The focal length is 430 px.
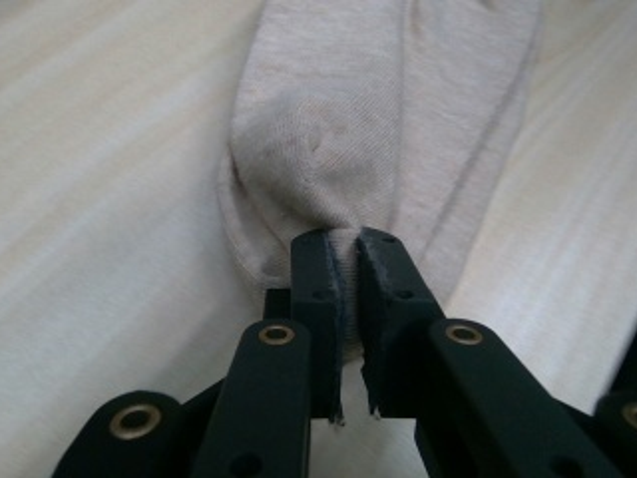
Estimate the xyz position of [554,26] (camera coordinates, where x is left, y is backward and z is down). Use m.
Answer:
(-0.090, -0.167, -0.081)

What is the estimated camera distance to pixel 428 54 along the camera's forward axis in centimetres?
14.6

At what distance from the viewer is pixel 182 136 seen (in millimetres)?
131

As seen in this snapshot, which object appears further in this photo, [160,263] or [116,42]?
[116,42]

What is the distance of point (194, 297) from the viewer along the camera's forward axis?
0.11 m

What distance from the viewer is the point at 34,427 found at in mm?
98

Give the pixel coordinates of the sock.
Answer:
(371,130)

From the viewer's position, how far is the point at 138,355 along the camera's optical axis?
106 mm

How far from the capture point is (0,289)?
108 millimetres

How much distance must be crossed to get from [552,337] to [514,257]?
0.95 inches

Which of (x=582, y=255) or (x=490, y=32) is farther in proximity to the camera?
(x=490, y=32)

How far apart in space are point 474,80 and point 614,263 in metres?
0.07

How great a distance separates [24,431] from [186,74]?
110mm

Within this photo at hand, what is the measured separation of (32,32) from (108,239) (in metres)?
0.08

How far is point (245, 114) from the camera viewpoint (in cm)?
11.3

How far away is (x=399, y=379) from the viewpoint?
0.08 m

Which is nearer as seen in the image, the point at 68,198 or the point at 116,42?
the point at 68,198

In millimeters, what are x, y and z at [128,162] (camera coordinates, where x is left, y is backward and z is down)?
(56, -125, -23)
